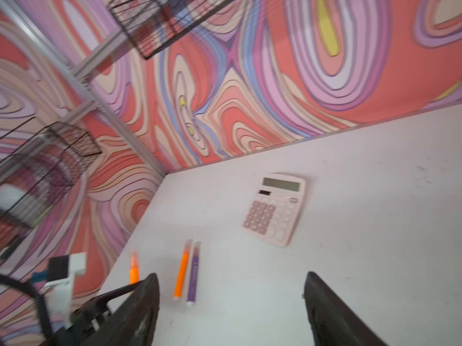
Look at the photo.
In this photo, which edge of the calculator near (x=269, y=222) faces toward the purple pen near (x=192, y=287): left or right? left
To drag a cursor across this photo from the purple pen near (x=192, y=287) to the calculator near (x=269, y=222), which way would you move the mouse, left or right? right
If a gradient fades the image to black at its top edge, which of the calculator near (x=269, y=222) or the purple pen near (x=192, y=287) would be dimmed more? the calculator
